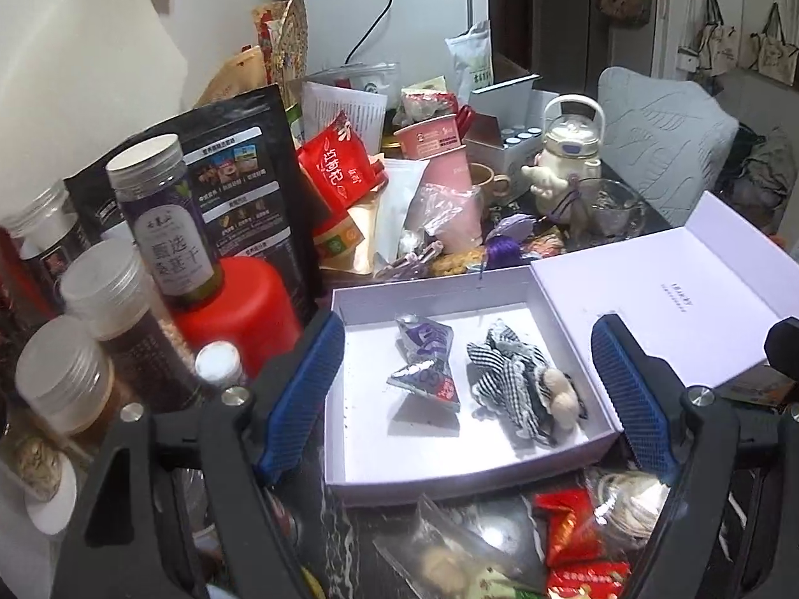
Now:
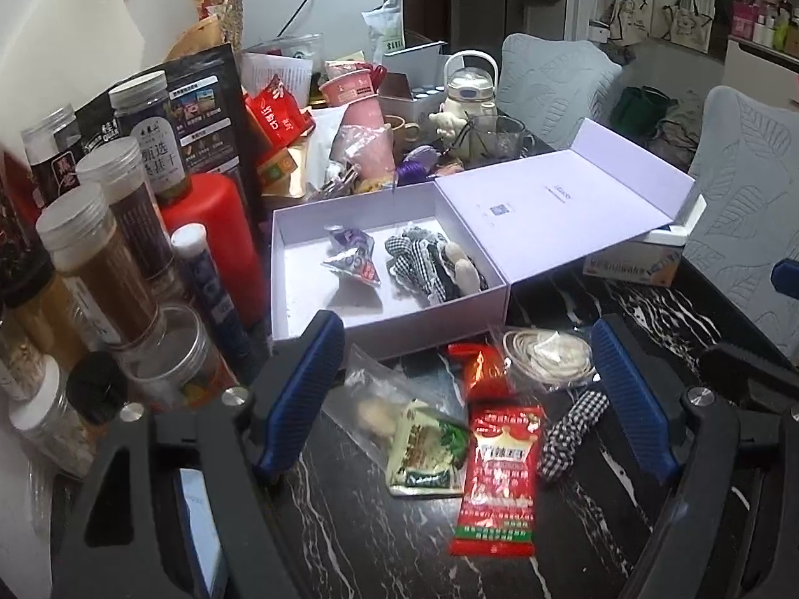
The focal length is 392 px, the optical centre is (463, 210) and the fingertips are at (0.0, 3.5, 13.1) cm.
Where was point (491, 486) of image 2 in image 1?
out of view
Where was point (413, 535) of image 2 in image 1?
out of view
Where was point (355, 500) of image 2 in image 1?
out of view
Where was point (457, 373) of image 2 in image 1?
[539, 520]
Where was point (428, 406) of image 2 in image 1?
[505, 576]
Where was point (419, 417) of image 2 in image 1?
[494, 588]
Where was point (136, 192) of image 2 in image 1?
[140, 324]
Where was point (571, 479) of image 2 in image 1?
out of view
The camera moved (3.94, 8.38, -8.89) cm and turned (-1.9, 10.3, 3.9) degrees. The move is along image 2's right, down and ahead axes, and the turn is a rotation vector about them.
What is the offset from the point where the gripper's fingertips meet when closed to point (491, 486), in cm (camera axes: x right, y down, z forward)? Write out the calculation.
Same point in image 1: out of view, so can't triangulate
Depth by eye ≈ 23.7 cm
Right of the camera ≈ 2.1 cm
Down from the camera ≈ 20.4 cm
Offset = (right, down, depth) − fingertips = (2.1, 20.4, 23.7) − (0.0, 3.5, 13.1) = (2.1, 16.9, 10.6) cm
Is that point where the fingertips would close? no
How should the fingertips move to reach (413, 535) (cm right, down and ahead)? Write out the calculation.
Same point in image 1: out of view, so can't triangulate
Depth by eye ≈ 20.8 cm
Right of the camera ≈ -3.6 cm
Down from the camera ≈ 23.4 cm
Offset = (right, down, depth) − fingertips = (-3.6, 23.4, 20.8) − (0.0, 3.5, 13.1) = (-3.6, 19.9, 7.7) cm
Is that point where the fingertips would close? no
